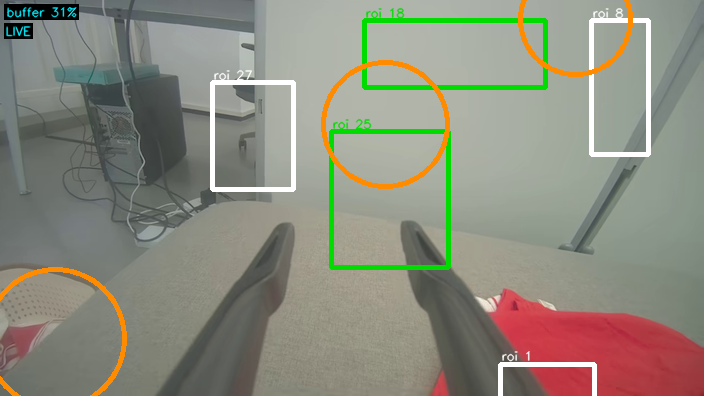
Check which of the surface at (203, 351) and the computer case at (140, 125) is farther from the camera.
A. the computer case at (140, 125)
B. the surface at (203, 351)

A

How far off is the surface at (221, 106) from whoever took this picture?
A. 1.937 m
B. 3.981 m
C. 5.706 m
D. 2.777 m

D

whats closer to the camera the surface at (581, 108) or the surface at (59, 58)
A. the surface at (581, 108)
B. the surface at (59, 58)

A

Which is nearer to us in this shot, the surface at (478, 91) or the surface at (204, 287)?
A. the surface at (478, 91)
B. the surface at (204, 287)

B

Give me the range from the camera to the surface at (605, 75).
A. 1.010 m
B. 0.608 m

B

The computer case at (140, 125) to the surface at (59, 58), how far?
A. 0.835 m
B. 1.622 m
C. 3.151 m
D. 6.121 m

B

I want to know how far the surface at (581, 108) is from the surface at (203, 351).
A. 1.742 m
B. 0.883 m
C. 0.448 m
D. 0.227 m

B

